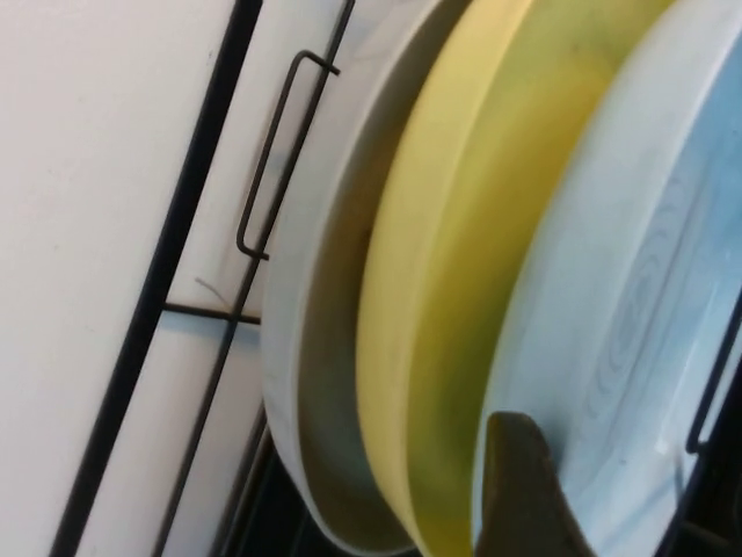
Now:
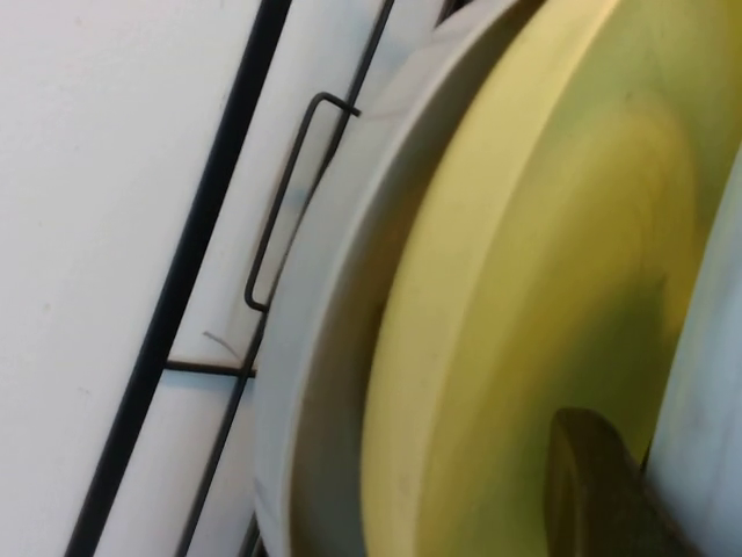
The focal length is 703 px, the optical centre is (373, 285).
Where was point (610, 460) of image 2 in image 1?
on the gripper
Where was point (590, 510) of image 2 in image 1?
on the gripper
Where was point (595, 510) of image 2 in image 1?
on the gripper
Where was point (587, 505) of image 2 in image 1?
on the gripper
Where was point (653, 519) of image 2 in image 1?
on the gripper
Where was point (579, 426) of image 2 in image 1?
on the gripper
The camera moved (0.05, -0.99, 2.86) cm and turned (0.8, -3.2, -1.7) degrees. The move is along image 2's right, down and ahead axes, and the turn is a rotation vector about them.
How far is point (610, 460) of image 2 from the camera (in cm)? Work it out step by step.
Same point in image 1: it moves with the camera, so can't triangulate
Depth by eye ≈ 9.5 cm
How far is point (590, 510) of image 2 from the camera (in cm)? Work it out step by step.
Same point in image 1: it moves with the camera, so can't triangulate
Depth by eye ≈ 8.3 cm
